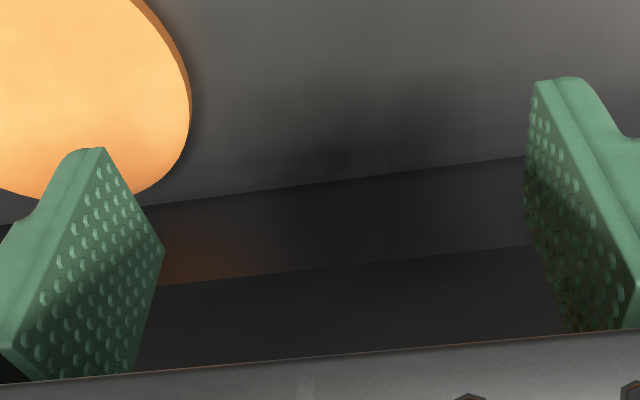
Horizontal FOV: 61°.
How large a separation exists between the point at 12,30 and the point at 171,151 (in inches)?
2.23

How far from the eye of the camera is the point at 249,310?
0.19 meters

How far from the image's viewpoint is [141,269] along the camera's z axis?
0.437 feet

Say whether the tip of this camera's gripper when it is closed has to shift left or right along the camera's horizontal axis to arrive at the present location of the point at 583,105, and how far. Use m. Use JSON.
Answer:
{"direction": "right", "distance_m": 0.049}

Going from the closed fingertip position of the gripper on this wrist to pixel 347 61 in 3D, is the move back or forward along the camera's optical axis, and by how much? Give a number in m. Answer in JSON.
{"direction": "forward", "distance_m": 0.034}

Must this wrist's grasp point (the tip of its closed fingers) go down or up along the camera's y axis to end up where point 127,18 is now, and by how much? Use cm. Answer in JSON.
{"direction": "up", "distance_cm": 4.5}

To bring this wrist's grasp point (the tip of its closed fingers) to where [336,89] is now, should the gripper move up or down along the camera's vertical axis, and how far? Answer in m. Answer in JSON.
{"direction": "up", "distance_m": 0.030}

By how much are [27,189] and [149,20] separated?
8.6cm

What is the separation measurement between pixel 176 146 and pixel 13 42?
0.180 feet

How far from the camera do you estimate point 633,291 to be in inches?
3.01

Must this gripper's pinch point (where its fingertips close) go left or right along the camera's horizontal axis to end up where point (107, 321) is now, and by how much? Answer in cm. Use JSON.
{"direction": "left", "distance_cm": 4.6}

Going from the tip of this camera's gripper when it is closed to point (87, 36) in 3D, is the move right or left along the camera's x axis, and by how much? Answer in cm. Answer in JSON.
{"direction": "left", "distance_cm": 6.6}

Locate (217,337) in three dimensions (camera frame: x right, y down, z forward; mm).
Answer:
(-38, 51, 201)

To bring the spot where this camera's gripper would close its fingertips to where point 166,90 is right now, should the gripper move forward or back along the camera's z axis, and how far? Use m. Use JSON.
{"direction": "forward", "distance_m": 0.035}

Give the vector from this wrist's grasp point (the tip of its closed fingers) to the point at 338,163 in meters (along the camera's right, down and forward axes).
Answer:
(0.006, -0.008, 0.063)

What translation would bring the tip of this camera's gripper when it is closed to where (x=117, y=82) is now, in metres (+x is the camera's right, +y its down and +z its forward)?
(-0.062, -0.030, 0.033)

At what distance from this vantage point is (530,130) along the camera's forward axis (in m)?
0.12

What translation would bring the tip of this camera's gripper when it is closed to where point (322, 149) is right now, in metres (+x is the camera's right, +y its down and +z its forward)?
(0.000, -0.012, 0.058)

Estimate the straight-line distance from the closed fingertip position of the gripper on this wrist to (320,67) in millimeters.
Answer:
50

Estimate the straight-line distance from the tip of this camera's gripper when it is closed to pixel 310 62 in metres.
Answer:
0.05
